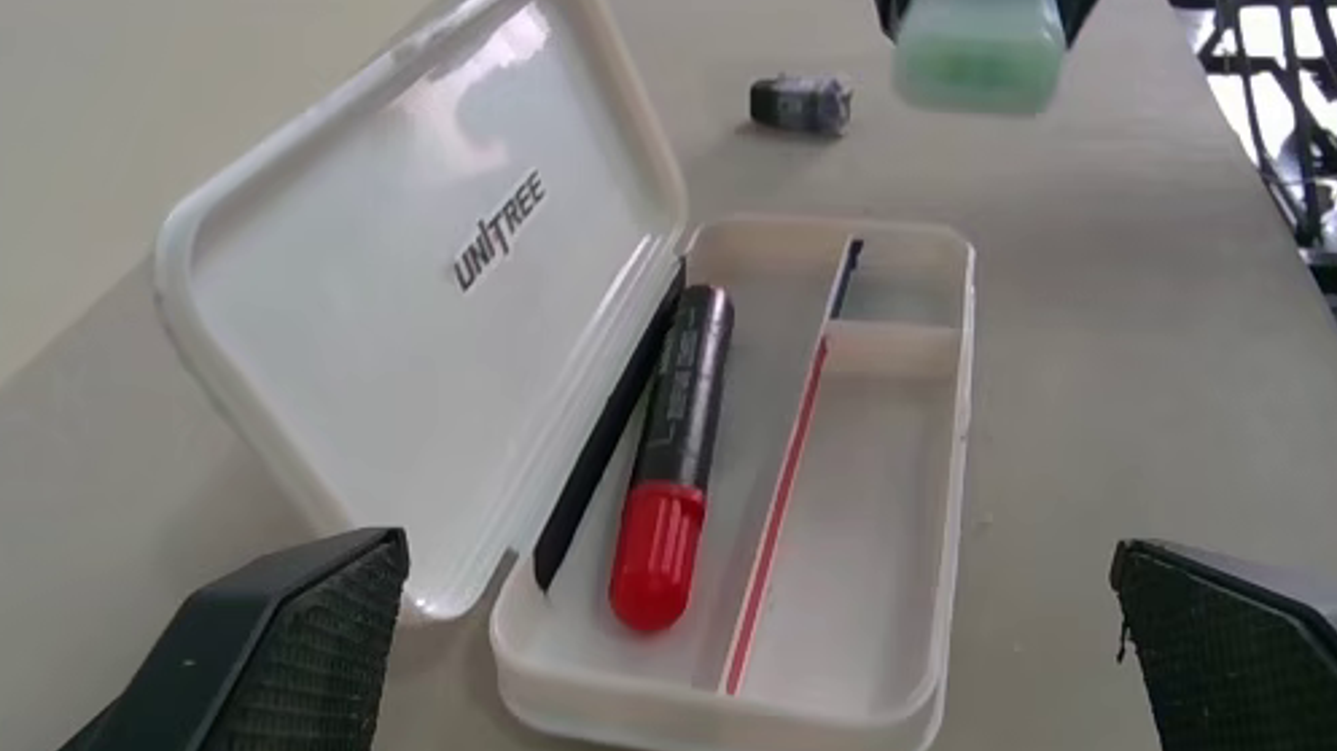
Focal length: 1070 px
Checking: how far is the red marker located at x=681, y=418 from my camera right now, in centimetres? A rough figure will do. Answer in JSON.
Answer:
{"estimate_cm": 26}
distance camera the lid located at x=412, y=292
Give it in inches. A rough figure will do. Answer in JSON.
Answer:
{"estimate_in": 8}
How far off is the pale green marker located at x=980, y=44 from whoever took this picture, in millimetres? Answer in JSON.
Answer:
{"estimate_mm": 222}
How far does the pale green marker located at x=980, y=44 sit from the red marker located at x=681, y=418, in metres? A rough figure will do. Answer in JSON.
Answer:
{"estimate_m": 0.11}
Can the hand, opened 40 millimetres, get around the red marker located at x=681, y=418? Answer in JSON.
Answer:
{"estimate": true}
